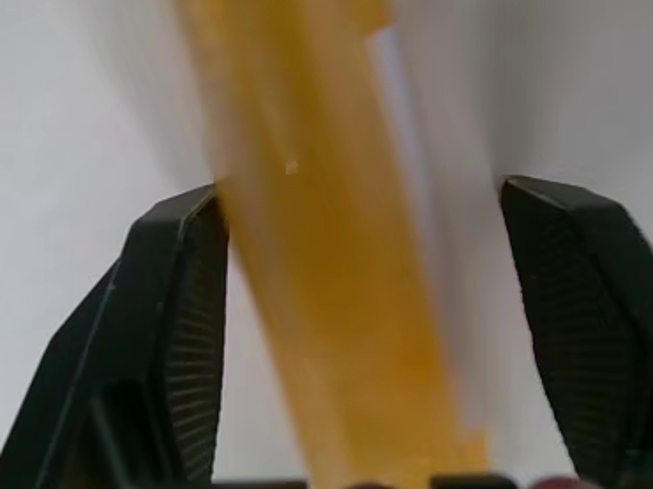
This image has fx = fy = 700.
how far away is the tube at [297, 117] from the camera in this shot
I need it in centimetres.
roughly 7.9 cm
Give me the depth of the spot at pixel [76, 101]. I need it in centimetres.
roughly 10.1 cm
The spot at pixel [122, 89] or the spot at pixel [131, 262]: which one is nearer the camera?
the spot at pixel [131, 262]
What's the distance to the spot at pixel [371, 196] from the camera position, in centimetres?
roughly 8.4 cm
